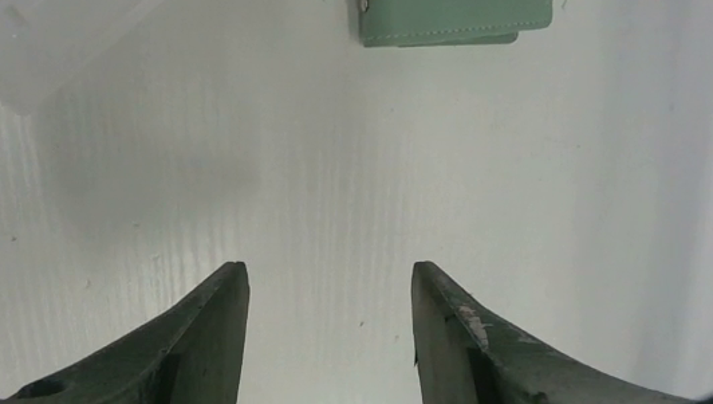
<question>Give me the range from the camera to the surface at (89, 314).
1. 17.7 cm
2. 57.4 cm
3. 31.9 cm</question>
<answer>1</answer>
<question>Depth estimate for the surface at (8, 98), please.
1. 5.7 cm
2. 25.7 cm
3. 12.1 cm</question>
<answer>3</answer>
<question>Depth reading at the surface at (441, 173)?
1. 9.9 cm
2. 37.6 cm
3. 24.1 cm
4. 15.5 cm</question>
<answer>3</answer>
<question>Find out if the surface at (11, 269) is farther than 8.8 cm from the camera
1. Yes
2. No</question>
<answer>1</answer>
